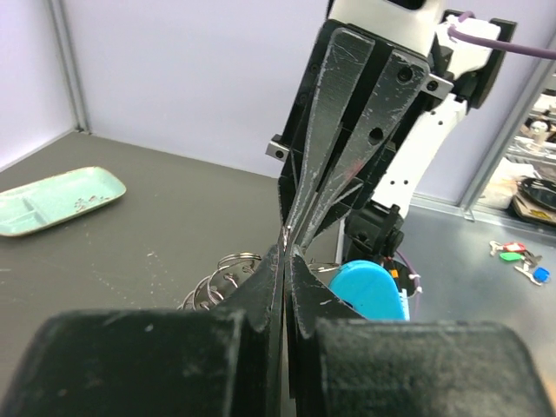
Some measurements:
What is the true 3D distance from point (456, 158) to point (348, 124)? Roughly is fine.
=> about 70 cm
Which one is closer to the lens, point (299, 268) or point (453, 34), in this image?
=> point (299, 268)
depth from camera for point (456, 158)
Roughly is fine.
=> about 77 cm
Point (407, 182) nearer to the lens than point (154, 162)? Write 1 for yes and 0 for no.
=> 1
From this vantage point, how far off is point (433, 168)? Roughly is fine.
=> about 80 cm
